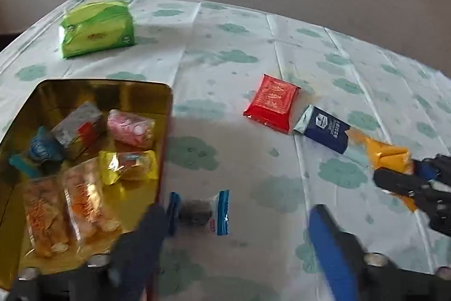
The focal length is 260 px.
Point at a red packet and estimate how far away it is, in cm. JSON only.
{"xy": [272, 102], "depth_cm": 35.2}
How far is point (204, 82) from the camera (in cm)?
37.4
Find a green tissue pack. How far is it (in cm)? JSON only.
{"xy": [96, 30], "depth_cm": 35.7}
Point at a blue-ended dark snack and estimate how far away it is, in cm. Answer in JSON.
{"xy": [198, 212], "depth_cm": 22.7}
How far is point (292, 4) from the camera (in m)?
1.17
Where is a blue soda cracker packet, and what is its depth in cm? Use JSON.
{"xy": [326, 128], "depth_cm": 33.2}
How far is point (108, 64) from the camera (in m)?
0.36
